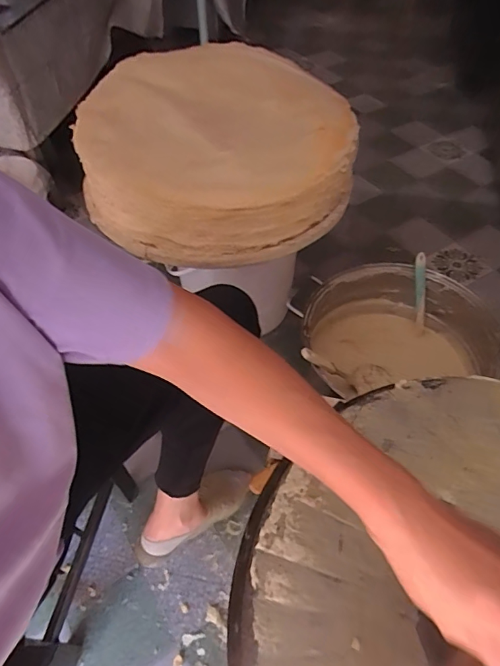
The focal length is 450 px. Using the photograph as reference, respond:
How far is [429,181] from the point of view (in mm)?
1521

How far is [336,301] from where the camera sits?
3.352 feet

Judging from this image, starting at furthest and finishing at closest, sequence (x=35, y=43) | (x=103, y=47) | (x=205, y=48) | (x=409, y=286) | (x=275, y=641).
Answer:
(x=103, y=47), (x=35, y=43), (x=409, y=286), (x=205, y=48), (x=275, y=641)

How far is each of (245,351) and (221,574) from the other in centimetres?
62.5

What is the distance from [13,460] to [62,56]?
53.01 inches

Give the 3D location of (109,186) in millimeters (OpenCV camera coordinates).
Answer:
(-216, -226, 700)

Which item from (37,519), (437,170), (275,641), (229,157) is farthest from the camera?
(437,170)

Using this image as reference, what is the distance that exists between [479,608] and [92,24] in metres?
1.588

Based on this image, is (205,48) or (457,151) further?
(457,151)

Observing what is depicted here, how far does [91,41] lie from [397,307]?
1137 millimetres

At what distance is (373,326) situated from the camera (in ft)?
3.507

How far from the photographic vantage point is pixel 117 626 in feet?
2.495

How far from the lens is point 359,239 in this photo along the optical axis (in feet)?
4.369

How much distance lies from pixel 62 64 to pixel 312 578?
1.407 m

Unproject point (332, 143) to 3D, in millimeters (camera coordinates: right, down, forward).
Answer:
(134, -308, 739)

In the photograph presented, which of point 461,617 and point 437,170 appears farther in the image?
point 437,170

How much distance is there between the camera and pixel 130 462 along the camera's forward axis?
0.837m

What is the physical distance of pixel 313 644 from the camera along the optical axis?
1.229ft

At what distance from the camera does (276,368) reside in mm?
333

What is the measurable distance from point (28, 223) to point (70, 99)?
1.243m

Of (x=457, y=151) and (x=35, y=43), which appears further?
(x=457, y=151)

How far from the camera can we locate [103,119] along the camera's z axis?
78.1 centimetres

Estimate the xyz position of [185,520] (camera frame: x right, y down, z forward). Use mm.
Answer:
(-109, 316, 764)
